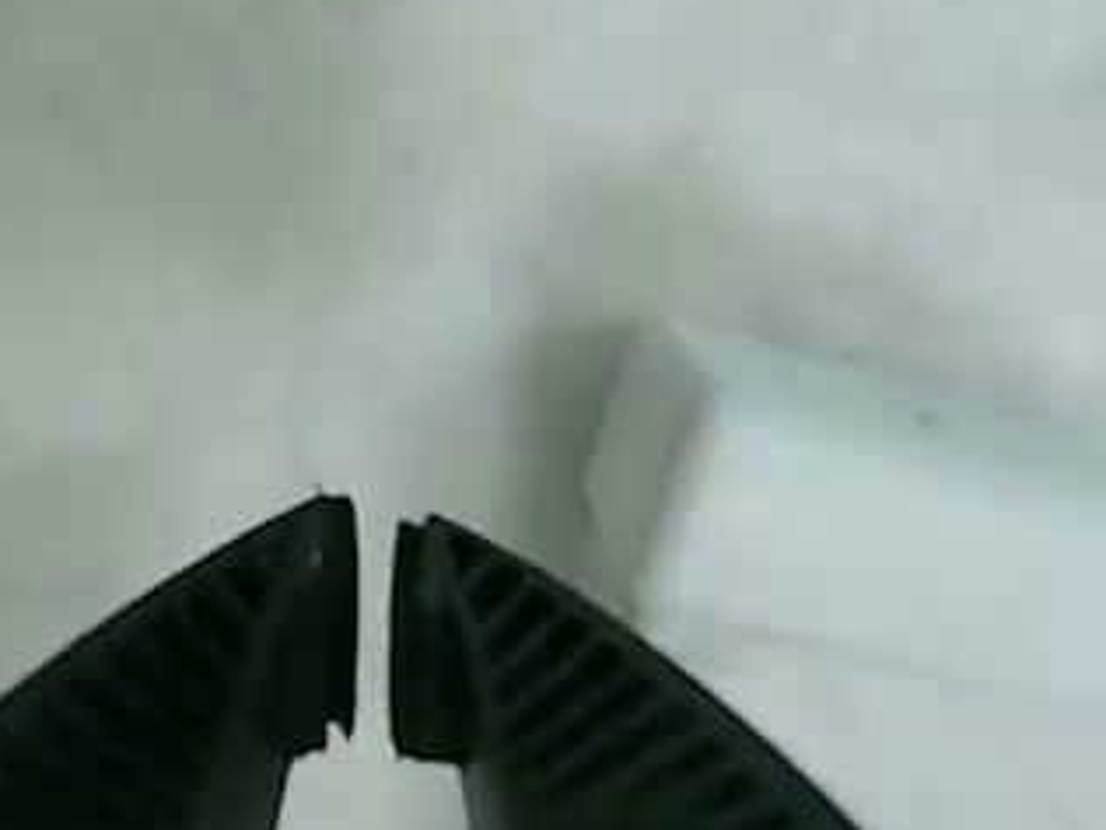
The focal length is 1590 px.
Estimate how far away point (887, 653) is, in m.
0.154
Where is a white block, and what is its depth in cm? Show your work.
Position in the image: (848, 509)
Endpoints: (884, 660), (937, 392)
Apparent size = sqrt((937 - 884)^2 + (660 - 392)^2) = 273 px
True size ≈ 2.7 cm
Depth = focal length * true size / apparent size = 1590 * 2.7 / 273 = 15.7 cm
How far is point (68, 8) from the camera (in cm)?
15.4
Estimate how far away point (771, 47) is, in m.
0.156
